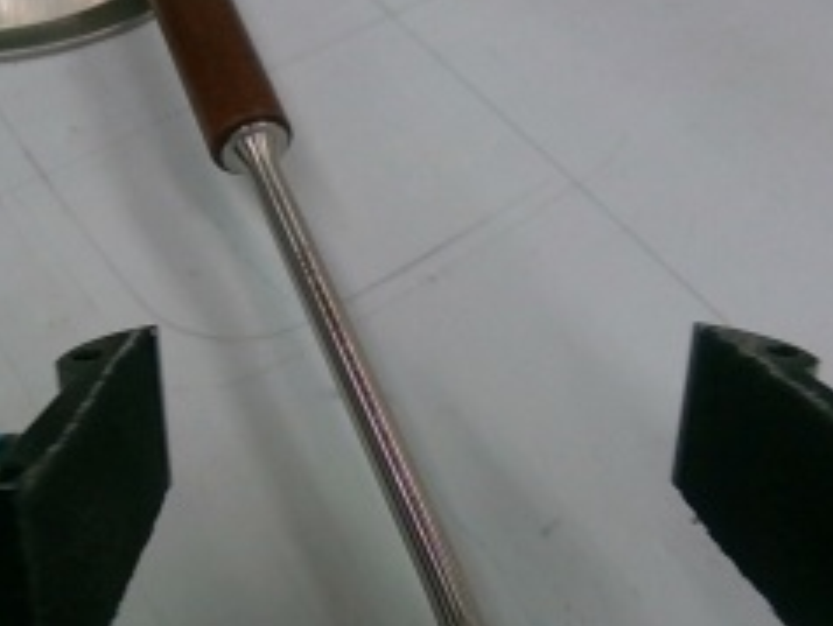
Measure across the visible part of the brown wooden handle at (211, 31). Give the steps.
True span: about 1.6 cm
Endpoints: (169, 48), (240, 20)
Apparent span = sqrt((240 - 169)^2 + (48 - 20)^2) = 76 px
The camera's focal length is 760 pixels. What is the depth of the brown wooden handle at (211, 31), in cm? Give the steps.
Depth = focal length * true span / apparent span = 760 * 1.6 / 76 = 16.0 cm
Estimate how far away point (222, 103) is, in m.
0.15
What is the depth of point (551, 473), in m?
0.14
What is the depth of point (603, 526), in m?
0.14
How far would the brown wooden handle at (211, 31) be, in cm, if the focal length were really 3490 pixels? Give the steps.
Depth = focal length * true span / apparent span = 3490 * 1.6 / 76 = 73.5 cm
